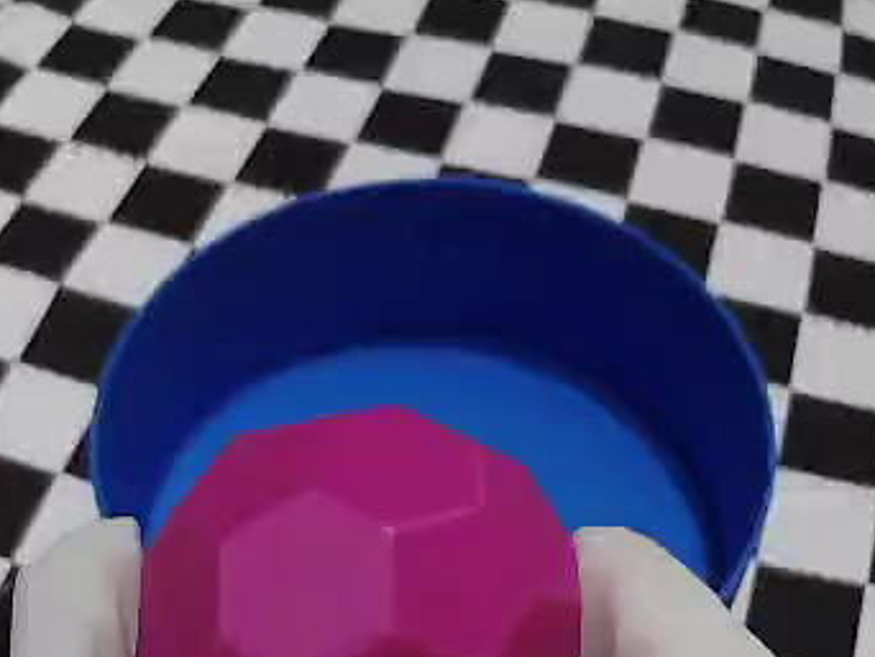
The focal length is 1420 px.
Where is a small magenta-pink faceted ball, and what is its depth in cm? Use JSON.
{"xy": [364, 612], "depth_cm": 10.3}
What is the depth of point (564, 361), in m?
0.257
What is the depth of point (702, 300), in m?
0.220
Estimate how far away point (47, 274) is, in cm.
27.0
